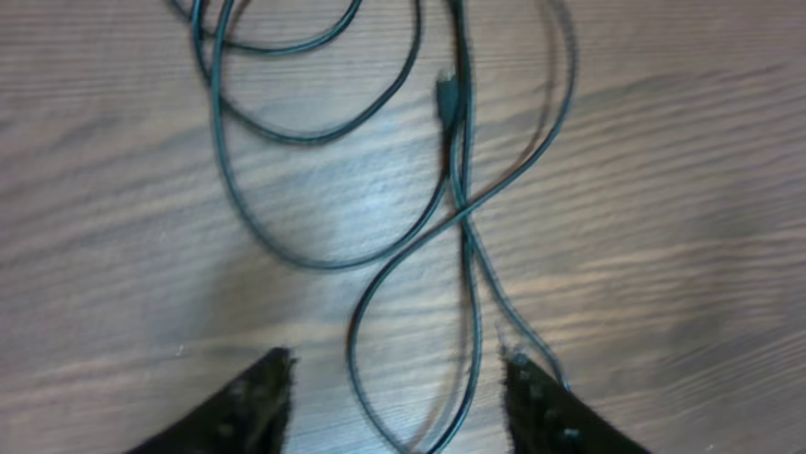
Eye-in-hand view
Question: Determine the left-right offset of the dark curve at 455,101 from the fingertips.
A: right 31 millimeters B: left 31 millimeters
Answer: A

Question: How far should I advance the hand so its fingertips are level with the dark curve at 455,101?
A: 96 millimeters B: 348 millimeters C: 51 millimeters D: 183 millimeters
Answer: D

Question: Find the gripper-frame vertical offset from the pointing axis to the dark curve at 455,101.
A: up 32 millimeters B: down 32 millimeters
Answer: A

